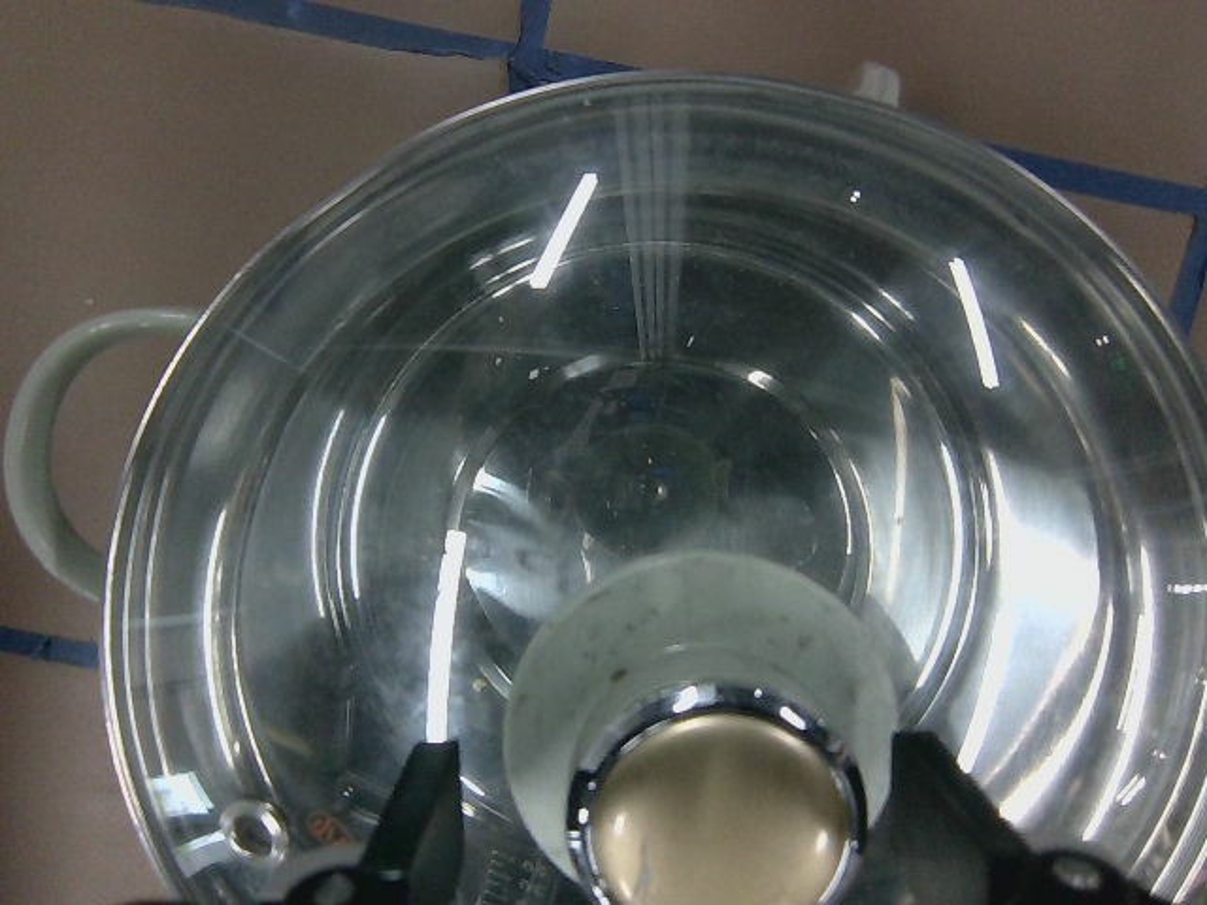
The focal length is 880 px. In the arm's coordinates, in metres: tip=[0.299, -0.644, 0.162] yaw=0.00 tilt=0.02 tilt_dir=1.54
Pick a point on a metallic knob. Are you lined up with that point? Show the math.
Metallic knob: at (723, 809)
Where the gripper would land: (671, 768)
Offset right in the picture ≈ 0.005 m
Offset up in the picture ≈ 0.009 m, ignoring height (the point only appears below the landing spot because of the viewpoint)
Picture right, in the arm's axes = (cos(yaw), sin(yaw)) = (cos(0.00), sin(0.00)) = (1.000, 0.000)
Picture up, in the arm's axes = (-sin(yaw), cos(yaw)) = (0.000, 1.000)
Move = offset right × picture right + offset up × picture up = 0.005 × (1.000, 0.000) + 0.009 × (0.000, 1.000) = (0.005, 0.009) m
Goal = tip + move = (0.299, -0.644) + (0.005, 0.009) = (0.304, -0.635) m
Length of the move = √(0.005² + 0.009²) = 0.010 m
Lined up (within 0.02 m)? 0.010 < 0.02, so yes
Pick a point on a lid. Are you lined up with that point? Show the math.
Lid: at (380, 462)
Where the gripper would land: (671, 768)
Offset right in the picture ≈ -0.076 m
Offset up in the picture ≈ 0.047 m
Picture right, in the arm's axes = (cos(yaw), sin(yaw)) = (cos(0.00), sin(0.00)) = (1.000, 0.000)
Picture up, in the arm's axes = (-sin(yaw), cos(yaw)) = (0.000, 1.000)
Move = offset right × picture right + offset up × picture up = -0.076 × (1.000, 0.000) + 0.047 × (0.000, 1.000) = (-0.076, 0.047) m
Goal = tip + move = (0.299, -0.644) + (-0.076, 0.047) = (0.223, -0.597) m
Length of the move = √((-0.076)² + 0.047²) = 0.089 m
Lined up (within 0.02 m)? 0.089 ≥ 0.02, so no
